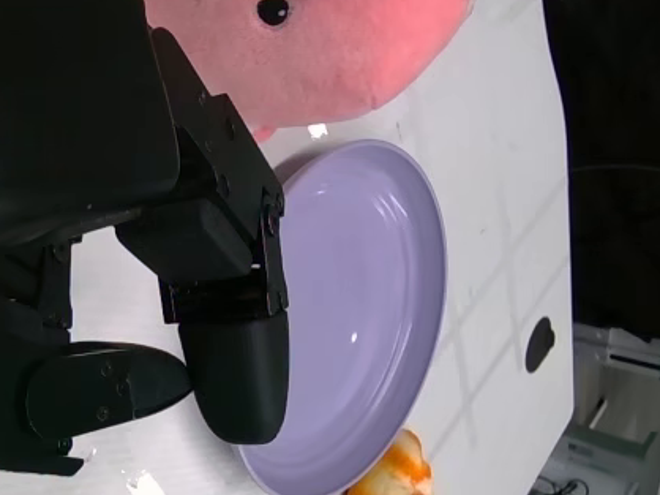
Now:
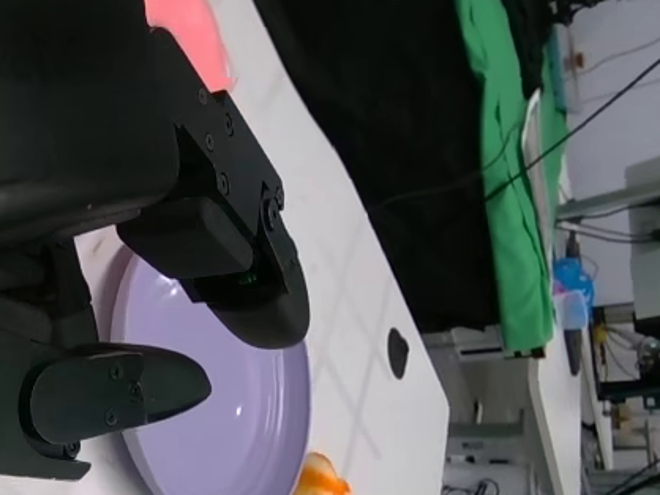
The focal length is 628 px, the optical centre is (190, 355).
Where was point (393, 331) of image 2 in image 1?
[544, 320]
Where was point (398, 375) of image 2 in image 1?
[531, 368]
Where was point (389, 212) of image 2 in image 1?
[594, 179]
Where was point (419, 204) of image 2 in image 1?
[635, 180]
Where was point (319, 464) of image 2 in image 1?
[408, 445]
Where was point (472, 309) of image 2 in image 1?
[647, 314]
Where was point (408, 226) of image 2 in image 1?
[610, 201]
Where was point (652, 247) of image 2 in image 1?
out of view
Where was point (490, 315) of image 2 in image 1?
out of view
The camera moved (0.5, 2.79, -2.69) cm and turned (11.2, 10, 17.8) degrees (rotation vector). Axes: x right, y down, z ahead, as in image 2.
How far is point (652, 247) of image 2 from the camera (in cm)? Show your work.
Match in image 1: out of view, so can't triangulate
Depth: about 142.5 cm
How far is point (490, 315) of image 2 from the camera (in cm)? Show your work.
Match in image 1: out of view, so can't triangulate
Depth: about 104.8 cm
